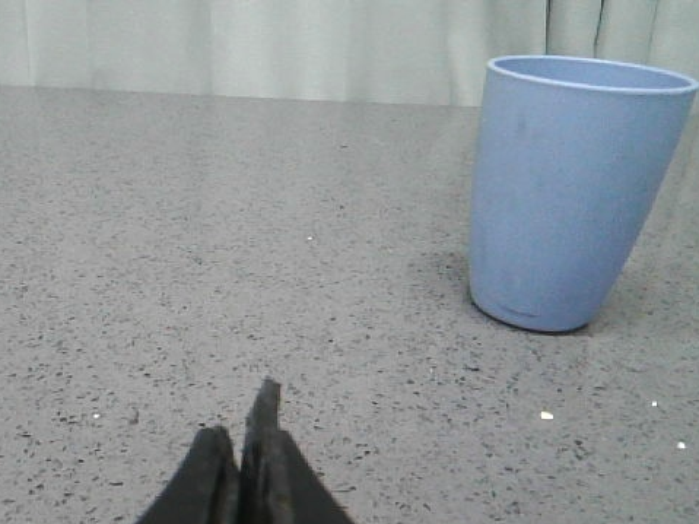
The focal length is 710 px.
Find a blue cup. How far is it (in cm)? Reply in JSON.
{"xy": [571, 190], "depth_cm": 27.6}
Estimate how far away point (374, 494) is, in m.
0.218
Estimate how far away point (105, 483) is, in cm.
21.7
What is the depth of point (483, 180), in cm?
30.4
